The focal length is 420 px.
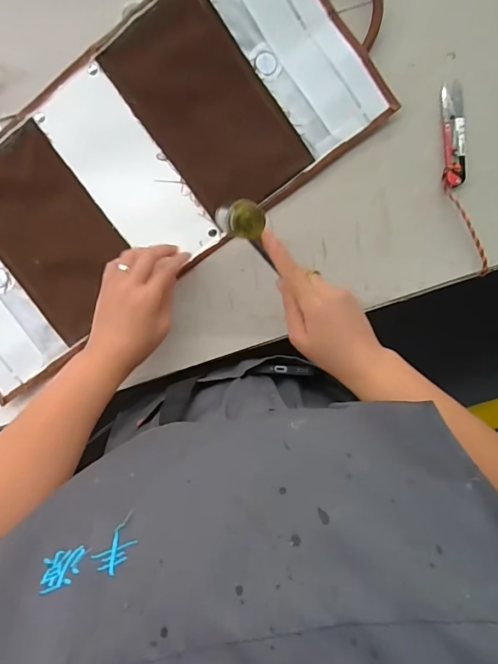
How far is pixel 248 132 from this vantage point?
0.43 meters

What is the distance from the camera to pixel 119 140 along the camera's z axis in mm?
437

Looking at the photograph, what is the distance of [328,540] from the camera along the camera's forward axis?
0.17 meters

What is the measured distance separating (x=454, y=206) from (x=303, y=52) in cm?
21.9

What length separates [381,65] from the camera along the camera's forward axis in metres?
0.43

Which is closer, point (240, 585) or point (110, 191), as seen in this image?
point (240, 585)

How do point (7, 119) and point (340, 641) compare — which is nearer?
point (340, 641)

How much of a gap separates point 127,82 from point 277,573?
0.45m

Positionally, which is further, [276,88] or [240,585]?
[276,88]

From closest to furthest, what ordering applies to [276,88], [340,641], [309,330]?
[340,641] < [309,330] < [276,88]

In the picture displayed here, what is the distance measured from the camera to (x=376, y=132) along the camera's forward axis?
17.31 inches

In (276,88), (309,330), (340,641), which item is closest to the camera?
(340,641)

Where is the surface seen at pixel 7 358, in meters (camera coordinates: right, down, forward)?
(-0.267, 0.029, 0.464)

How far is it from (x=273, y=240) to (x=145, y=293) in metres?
0.13

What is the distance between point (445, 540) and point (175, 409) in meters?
0.25

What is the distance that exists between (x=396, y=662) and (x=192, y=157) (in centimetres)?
43.2

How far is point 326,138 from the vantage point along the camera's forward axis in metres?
0.43

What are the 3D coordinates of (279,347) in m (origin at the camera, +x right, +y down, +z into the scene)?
(0.033, 0.017, 0.463)

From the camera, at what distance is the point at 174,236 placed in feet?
1.50

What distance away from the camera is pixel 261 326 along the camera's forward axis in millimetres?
468

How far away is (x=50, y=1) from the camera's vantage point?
422 millimetres

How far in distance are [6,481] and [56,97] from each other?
14.59 inches

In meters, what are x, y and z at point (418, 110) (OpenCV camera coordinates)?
(0.176, -0.229, 0.436)
